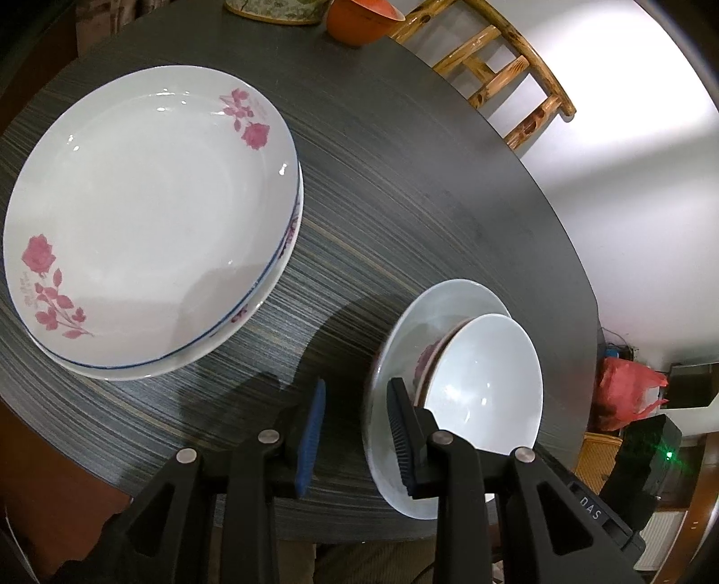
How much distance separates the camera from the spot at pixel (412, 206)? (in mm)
About 225 mm
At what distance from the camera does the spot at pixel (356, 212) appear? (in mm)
About 195 mm
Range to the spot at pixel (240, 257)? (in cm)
About 12.4 cm
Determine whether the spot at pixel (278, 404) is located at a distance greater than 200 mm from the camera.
No
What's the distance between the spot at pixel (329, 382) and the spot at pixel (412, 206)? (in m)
About 0.160 m
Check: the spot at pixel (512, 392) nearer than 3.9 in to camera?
No
